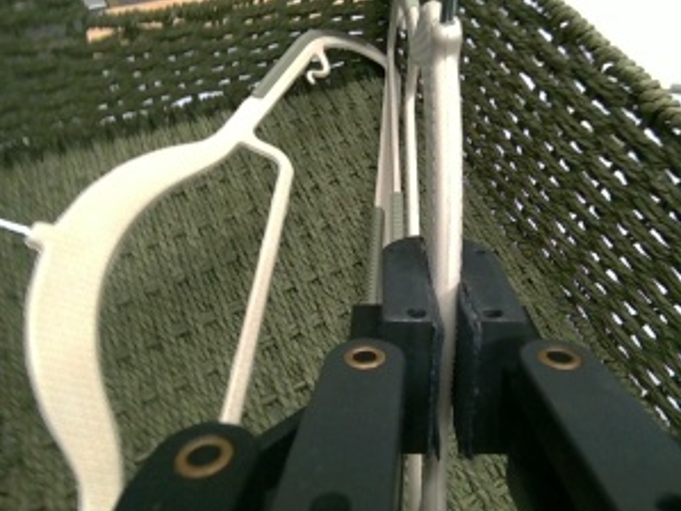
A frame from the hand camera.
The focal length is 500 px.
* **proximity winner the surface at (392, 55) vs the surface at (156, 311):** The surface at (156, 311).
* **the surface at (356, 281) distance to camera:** 247 millimeters.
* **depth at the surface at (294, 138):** 294 millimeters.
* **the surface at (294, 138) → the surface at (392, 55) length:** 85 millimeters.
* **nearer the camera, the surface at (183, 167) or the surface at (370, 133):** The surface at (183, 167).
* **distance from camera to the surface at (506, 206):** 259 millimeters.
